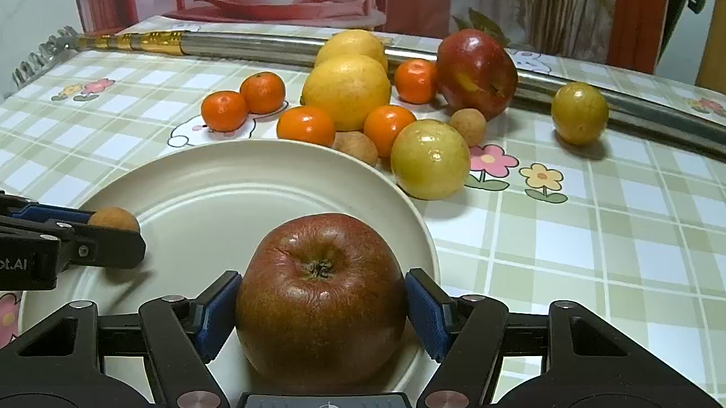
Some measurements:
(1) Hey, can you tell me if the yellow-green fruit at 429,155 is wider than 3.9 in? Reply YES or NO.
Solution: NO
(2) which direction does the red apple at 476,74 have to move sideways to be centered in the pic?
Solution: Left
(3) Given that the lemon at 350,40 won't move, must the red apple go left or right to reach it?
Solution: Left
(4) To reach the small brown fruit at 470,122 in this image, which way should the lemon go vertically?
Solution: Down
(5) Going by the photo, to move the lemon to where the small brown fruit at 470,122 is, would you go right or left?
Solution: Right
(6) When the red apple is moved to the yellow-green fruit at 429,155, is the motion up or down in the image?
Solution: Down
